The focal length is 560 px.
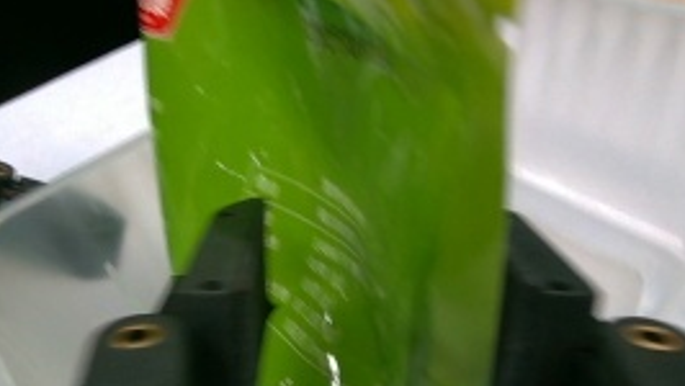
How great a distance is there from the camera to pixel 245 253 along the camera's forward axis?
85 millimetres

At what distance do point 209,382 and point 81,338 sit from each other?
13.4cm

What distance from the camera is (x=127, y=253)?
0.631 ft

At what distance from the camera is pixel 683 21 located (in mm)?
198

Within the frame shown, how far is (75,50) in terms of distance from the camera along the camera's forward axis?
3.284 ft

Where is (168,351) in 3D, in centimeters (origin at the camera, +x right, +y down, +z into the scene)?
(-2.1, 1.9, 6.6)

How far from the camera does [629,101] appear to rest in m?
0.223

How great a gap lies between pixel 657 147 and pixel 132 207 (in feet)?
0.643

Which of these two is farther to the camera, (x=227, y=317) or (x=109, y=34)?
(x=109, y=34)

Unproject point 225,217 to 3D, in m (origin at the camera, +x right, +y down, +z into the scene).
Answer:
(-0.020, 0.004, 0.094)

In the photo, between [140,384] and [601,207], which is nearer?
[140,384]

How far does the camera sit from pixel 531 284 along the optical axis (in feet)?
0.250

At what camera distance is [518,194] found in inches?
10.49

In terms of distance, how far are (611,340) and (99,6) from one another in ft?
3.605

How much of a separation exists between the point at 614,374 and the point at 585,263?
0.177m

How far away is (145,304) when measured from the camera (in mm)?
208

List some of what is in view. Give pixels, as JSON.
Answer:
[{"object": "bag", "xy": [348, 173]}]

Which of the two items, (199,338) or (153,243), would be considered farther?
(153,243)
